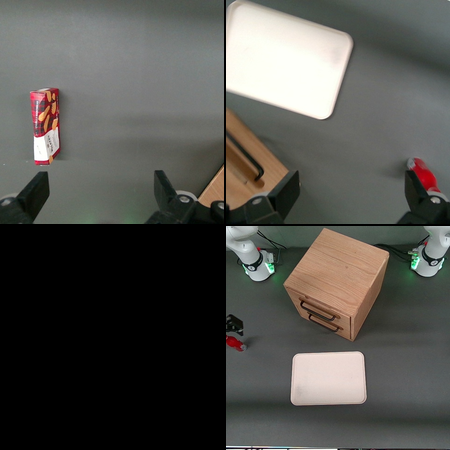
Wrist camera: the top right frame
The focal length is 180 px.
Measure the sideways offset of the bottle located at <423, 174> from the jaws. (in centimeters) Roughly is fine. It's 17 centimeters to the right.
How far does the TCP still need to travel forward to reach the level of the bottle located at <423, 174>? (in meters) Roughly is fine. 0.29 meters or so.
